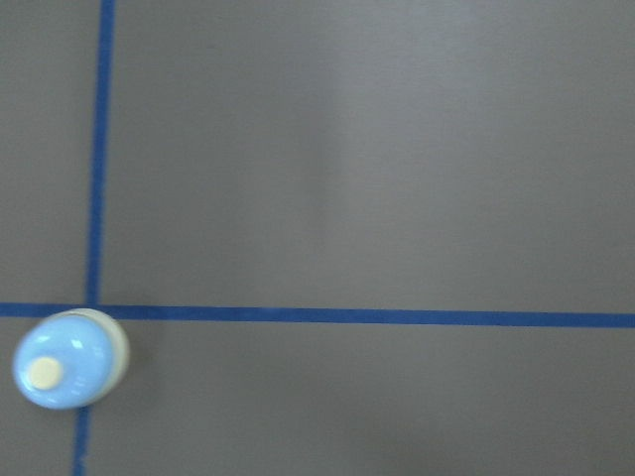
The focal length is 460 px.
(1) Could you check if point (91, 428) is closer to the camera than 500 mm? Yes or no?
Solution: yes
(2) Estimate the camera's range to point (154, 399). Tell me briefly.
Solution: Point (154, 399) sits about 315 mm away.
(3) From point (186, 172), how far is point (194, 205)? Tell me briefly.
Solution: Around 24 mm.
(4) How far apart are point (99, 59) and point (154, 399) in real space, point to point? Tell me briefly.
Solution: I get 237 mm.
